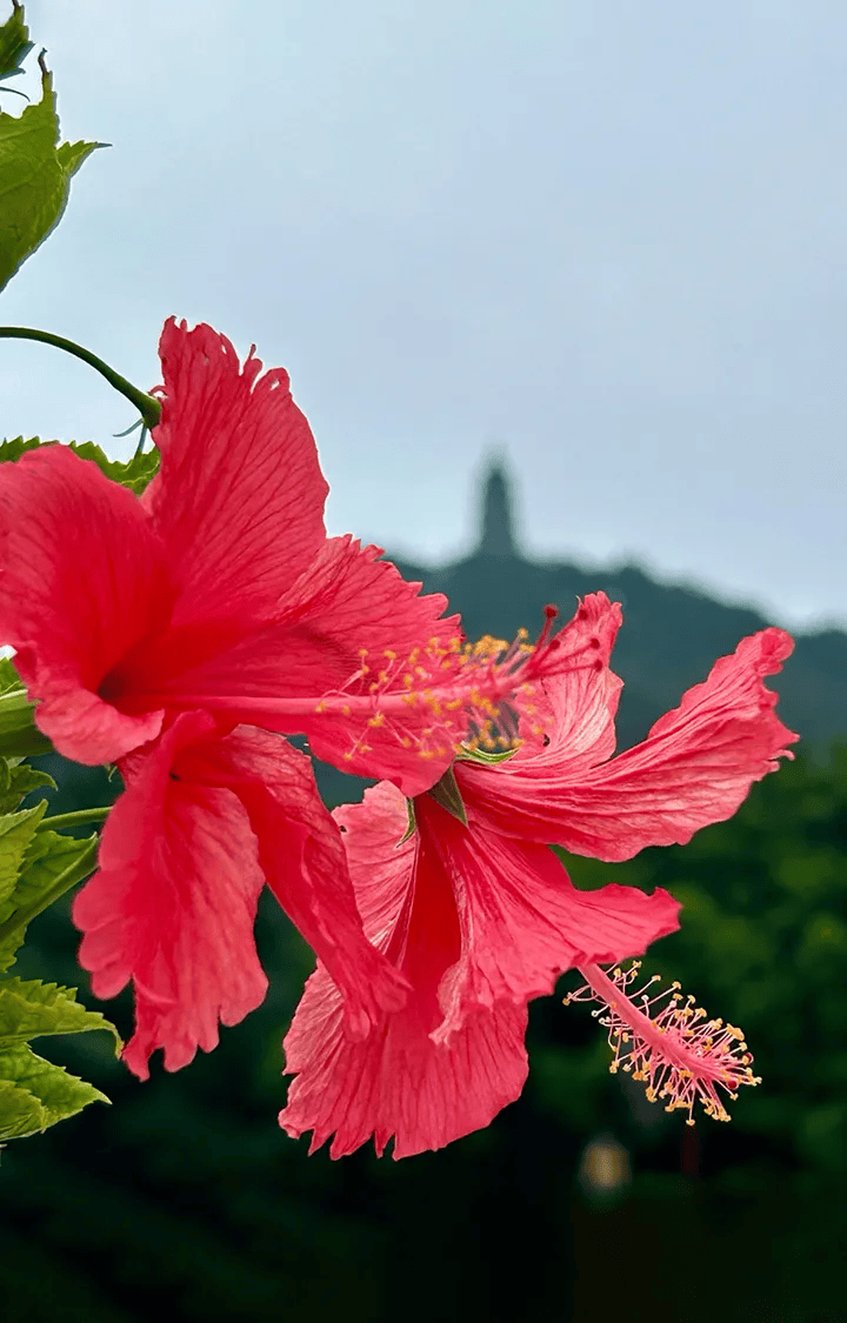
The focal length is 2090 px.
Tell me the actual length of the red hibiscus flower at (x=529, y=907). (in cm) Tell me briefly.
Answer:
12.0 cm or so.
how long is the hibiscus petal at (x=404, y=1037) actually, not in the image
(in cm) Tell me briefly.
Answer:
It comes to about 6.5 cm.
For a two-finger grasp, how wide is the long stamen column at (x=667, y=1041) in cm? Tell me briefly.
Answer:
My estimate is 1.7 cm.
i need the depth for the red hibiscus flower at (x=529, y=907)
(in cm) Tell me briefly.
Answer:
About 35.3 cm from the camera.
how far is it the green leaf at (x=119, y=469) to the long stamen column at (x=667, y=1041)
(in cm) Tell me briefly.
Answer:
About 15.0 cm apart.
